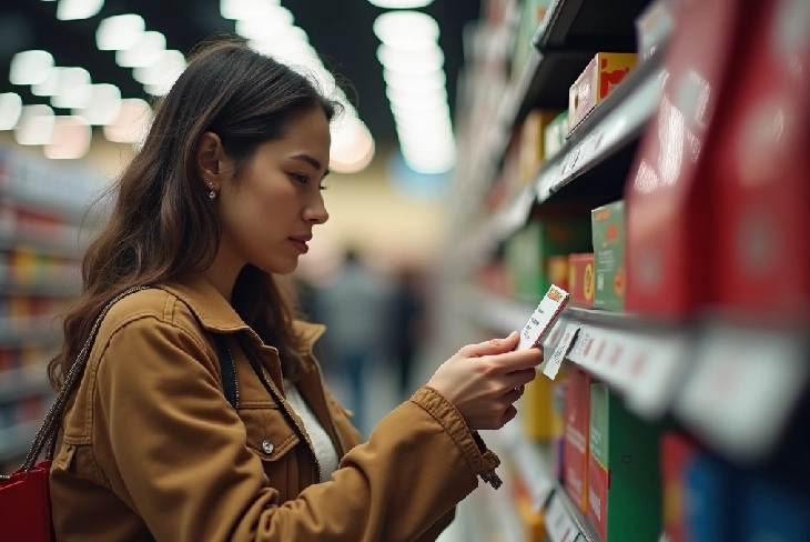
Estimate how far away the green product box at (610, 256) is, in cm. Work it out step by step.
Endpoints: (608, 203), (608, 310)
Actual size ≈ 16.3 cm
Size in pixels = 310 - 203 = 107 px
Focal length ≈ 730 px
Distance = focal length * actual size / size in pixels = 730 * 16.3 / 107 = 111.2 cm
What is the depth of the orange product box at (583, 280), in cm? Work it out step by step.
Endpoints: (582, 253), (582, 307)
Actual size ≈ 9.9 cm
Size in pixels = 307 - 253 = 54 px
Distance = focal length * actual size / size in pixels = 730 * 9.9 / 54 = 133.8 cm
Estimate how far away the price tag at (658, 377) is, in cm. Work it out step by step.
Endpoints: (667, 335), (647, 420)
Actual size ≈ 8.3 cm
Size in pixels = sqrt((667 - 647)^2 + (420 - 335)^2) = 87 px
Distance = focal length * actual size / size in pixels = 730 * 8.3 / 87 = 69.6 cm
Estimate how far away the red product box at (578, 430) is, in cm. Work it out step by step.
Endpoints: (579, 369), (575, 504)
Actual size ≈ 27.2 cm
Size in pixels = sqrt((579 - 575)^2 + (504 - 369)^2) = 135 px
Distance = focal length * actual size / size in pixels = 730 * 27.2 / 135 = 147.1 cm
